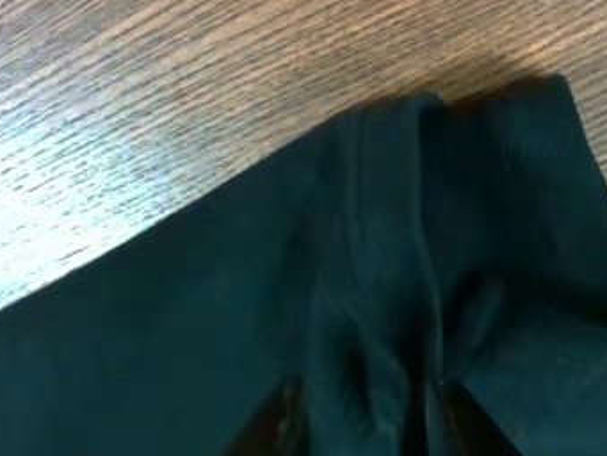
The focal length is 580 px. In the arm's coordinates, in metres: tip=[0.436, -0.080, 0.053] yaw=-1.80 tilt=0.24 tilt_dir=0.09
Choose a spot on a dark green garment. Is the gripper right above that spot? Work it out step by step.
Dark green garment: at (415, 237)
Spot straight below the gripper: (397, 287)
Error right in the picture ≈ 0.004 m
Error up in the picture ≈ 0.012 m
Picture right, in the arm's axes = (cos(yaw), sin(yaw)) = (cos(-1.80), sin(-1.80)) = (-0.227, -0.974)
Picture up, in the arm's axes = (-sin(yaw), cos(yaw)) = (0.974, -0.227)
Move = error right * picture right + error up * picture up = 0.004 * (-0.227, -0.974) + 0.012 * (0.974, -0.227) = (0.011, -0.007) m
New position = tip + move = (0.436, -0.080) + (0.011, -0.007) = (0.447, -0.087) m
Distance to move = sqrt(0.011^2 + (-0.007)^2) = 0.013 m
Lined up (within 0.02 m)? 0.013 < 0.02, so yes
